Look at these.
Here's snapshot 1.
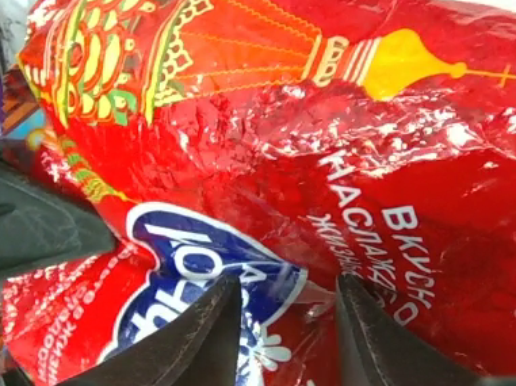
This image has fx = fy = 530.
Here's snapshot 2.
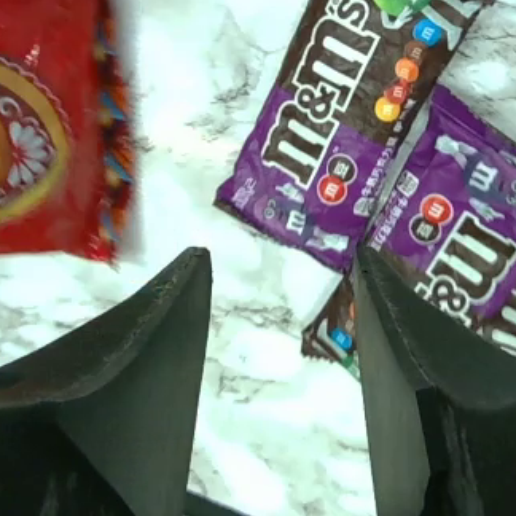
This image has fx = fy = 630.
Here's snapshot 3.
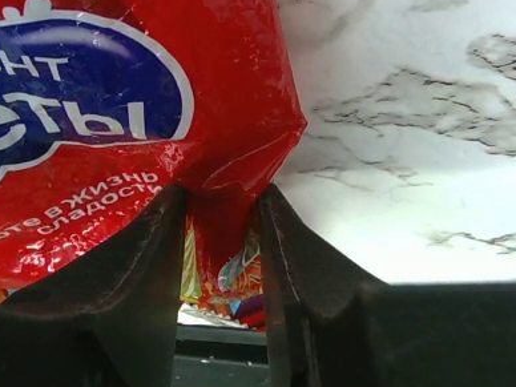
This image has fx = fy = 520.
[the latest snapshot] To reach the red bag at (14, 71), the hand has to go left.
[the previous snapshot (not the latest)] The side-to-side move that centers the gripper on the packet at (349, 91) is 2.2 cm right.
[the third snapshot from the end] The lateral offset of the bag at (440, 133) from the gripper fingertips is 3.0 cm right.
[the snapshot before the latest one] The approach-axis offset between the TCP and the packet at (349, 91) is 8.7 cm.
